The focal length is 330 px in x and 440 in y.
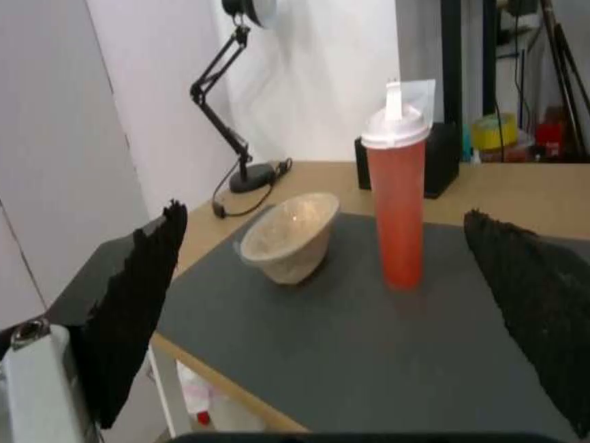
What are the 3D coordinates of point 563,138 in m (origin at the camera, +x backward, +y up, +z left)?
(-2.388, 0.461, -1.979)

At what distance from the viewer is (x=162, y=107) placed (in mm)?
1244

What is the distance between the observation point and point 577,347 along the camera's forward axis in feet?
0.255

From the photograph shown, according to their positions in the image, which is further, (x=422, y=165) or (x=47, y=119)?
(x=47, y=119)

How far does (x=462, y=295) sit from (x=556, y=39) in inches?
93.63

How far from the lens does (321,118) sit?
41.69 inches

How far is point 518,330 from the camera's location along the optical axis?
0.321 ft

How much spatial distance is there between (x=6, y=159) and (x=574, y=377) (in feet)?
4.245

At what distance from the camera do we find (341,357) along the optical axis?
0.423m

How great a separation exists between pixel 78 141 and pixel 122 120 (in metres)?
0.159

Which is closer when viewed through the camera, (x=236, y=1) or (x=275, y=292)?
(x=275, y=292)

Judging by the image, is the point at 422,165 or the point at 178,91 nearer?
the point at 422,165

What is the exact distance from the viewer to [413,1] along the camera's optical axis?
34.65 inches

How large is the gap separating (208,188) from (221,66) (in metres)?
0.422

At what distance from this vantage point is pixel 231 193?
1.040 meters

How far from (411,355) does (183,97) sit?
1137 millimetres

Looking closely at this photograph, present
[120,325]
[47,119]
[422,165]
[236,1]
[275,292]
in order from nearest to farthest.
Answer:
[120,325]
[422,165]
[275,292]
[236,1]
[47,119]

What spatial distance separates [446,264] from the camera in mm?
514

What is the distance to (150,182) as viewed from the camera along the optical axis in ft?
4.258

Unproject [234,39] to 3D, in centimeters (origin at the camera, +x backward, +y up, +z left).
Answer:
(-94.6, 39.4, 17.5)

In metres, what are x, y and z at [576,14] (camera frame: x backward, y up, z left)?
(-2.350, 1.127, -2.045)

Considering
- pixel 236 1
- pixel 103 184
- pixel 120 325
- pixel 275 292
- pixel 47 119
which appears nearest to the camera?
pixel 120 325

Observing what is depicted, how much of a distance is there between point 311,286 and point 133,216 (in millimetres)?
987
